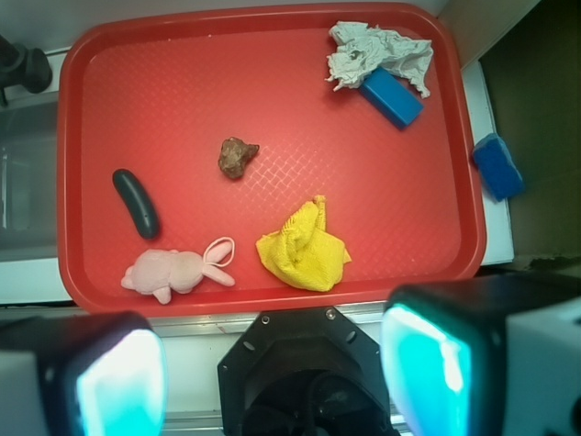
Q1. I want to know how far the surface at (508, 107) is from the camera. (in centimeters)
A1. 30.1 centimeters

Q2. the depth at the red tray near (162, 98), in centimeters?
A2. 31.7 centimeters

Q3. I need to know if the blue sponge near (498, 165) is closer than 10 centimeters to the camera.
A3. no

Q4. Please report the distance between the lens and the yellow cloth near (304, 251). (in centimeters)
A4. 28.0 centimeters

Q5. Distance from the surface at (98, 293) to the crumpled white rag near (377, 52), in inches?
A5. 14.9 inches

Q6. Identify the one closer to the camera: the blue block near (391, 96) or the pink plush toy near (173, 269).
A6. the pink plush toy

